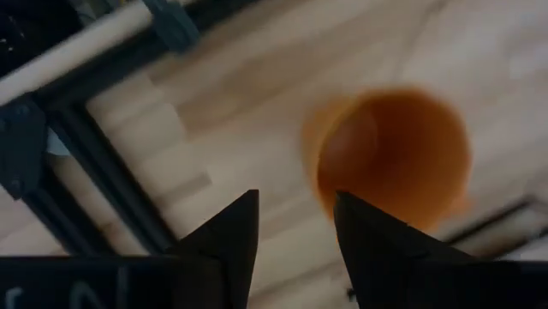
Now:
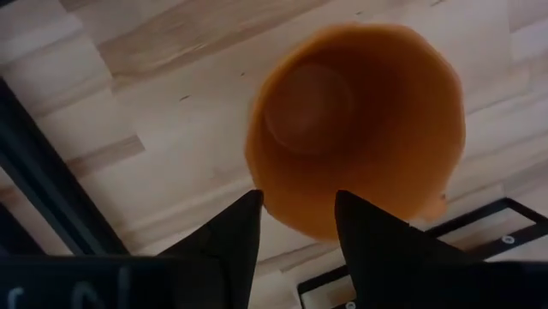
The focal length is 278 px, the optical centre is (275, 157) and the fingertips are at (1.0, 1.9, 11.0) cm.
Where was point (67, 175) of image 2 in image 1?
[154, 209]
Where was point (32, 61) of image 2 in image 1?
[127, 125]
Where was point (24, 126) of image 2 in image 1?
[125, 175]
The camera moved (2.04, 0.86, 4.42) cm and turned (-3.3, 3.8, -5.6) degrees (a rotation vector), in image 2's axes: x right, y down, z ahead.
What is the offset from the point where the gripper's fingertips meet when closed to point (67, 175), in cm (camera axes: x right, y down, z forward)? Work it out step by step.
Match in image 1: (154, 209)
Lens distortion: small
Without the rotation = (154, 209) rotated by (3.3, -3.8, 5.6) degrees = (129, 181)
Parallax in x = 129 - 67 = 62 px
Pixels from centre = 129 - 275 = -146 px
Depth = (focal length * move right - pixels from centre * move ahead) / parallax = (278 * 2.04 - (-146) * 4.42) / 62 = (567.12 - (-645.32)) / 62 = 1212.44 / 62 = 19.6 cm
Right of the camera ≈ -14.9 cm
Down from the camera ≈ 1.3 cm
Offset = (right, down, depth) - fingertips = (-14.9, 1.3, 19.6) - (1.0, 1.9, 11.0) = (-15.9, -0.6, 8.6) cm
Is that point where the fingertips would close? no
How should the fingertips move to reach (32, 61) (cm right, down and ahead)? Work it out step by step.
Match in image 1: (127, 125)
Lens distortion: small
Without the rotation = (127, 125) rotated by (3.3, -3.8, 5.6) degrees = (106, 91)
Parallax in x = 106 - 32 = 74 px
Pixels from centre = 106 - 275 = -169 px
Depth = (focal length * move right - pixels from centre * move ahead) / parallax = (278 * 2.04 - (-169) * 4.42) / 74 = (567.12 - (-746.98)) / 74 = 1314.1 / 74 = 17.8 cm
Right of the camera ≈ -15.8 cm
Down from the camera ≈ -6.2 cm
Offset = (right, down, depth) - fingertips = (-15.8, -6.2, 17.8) - (1.0, 1.9, 11.0) = (-16.8, -8.1, 6.8) cm
Is that point where the fingertips would close? no
